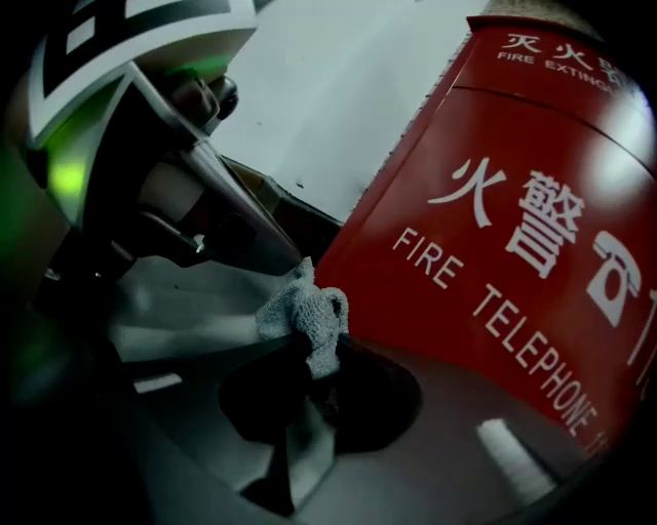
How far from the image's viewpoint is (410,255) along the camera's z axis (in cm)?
9.3

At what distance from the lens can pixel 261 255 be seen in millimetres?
79

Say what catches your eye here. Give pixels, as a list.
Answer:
- cloth (305, 311)
- fire extinguisher box (514, 255)

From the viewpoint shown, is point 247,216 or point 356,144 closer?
point 247,216

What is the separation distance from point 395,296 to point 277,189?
1.040 feet

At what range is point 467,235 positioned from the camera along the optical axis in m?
0.070

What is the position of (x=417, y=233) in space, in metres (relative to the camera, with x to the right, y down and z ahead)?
(0.059, -0.016, 0.092)

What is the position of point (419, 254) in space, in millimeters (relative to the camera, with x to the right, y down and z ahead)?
(58, -2, 89)

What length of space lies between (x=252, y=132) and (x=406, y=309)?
48.1 cm

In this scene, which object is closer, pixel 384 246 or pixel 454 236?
pixel 454 236

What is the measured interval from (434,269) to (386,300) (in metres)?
0.037

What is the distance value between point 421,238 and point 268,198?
32.0 centimetres

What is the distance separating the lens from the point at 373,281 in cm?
10.8

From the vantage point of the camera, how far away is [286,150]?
14.05 inches

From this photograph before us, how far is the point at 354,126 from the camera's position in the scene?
29.2cm

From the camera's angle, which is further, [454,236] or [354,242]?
[354,242]

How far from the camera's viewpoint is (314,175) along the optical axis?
1.057ft

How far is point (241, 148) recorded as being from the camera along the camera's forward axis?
0.322m
